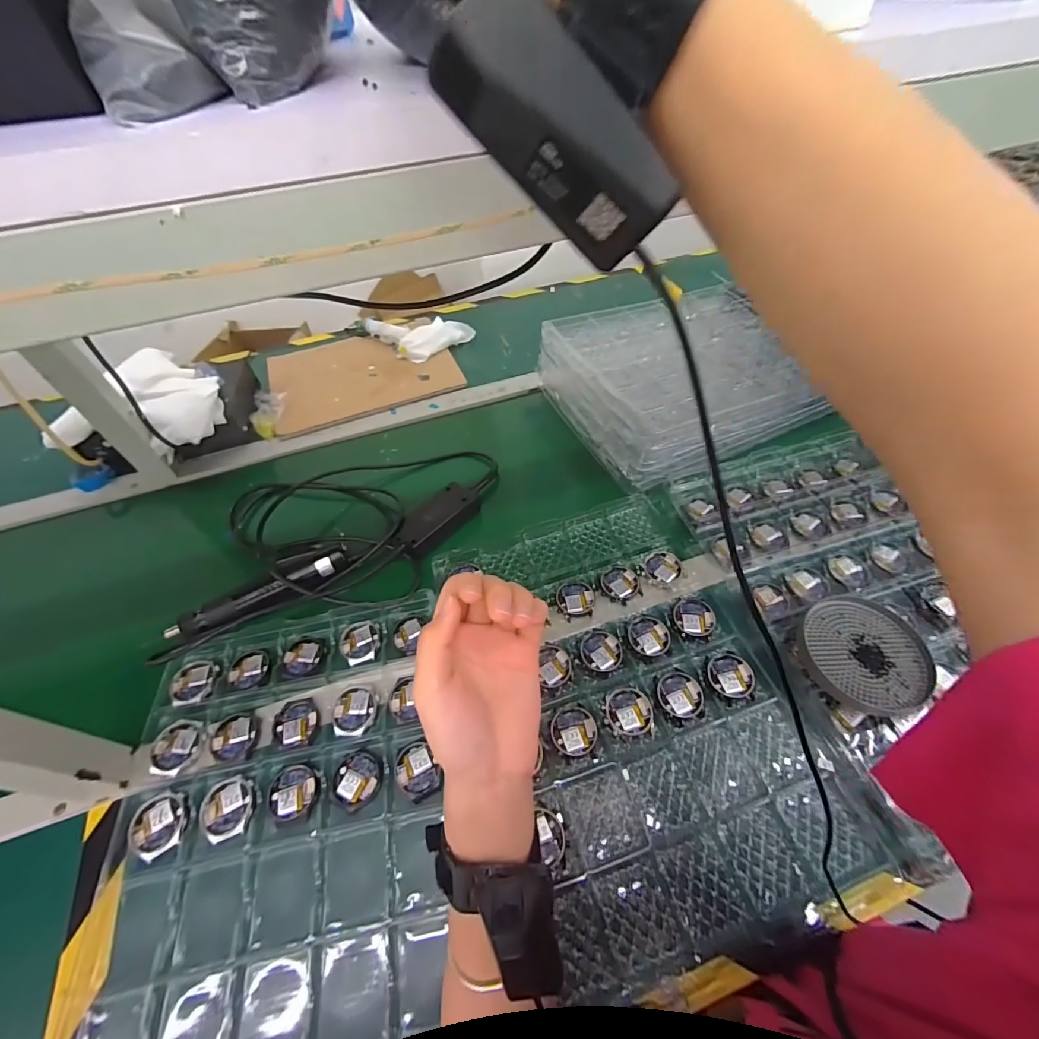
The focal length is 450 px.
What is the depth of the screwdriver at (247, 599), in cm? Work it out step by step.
Edges: (163, 636), (347, 553)
Actual size across the line of sight ≈ 24.6 cm
Size in pixels = √((347 - 163)² + (636 - 553)²) = 202 px
Depth = focal length × actual size / size in pixels = 450 × 24.6 / 202 = 54.8 cm
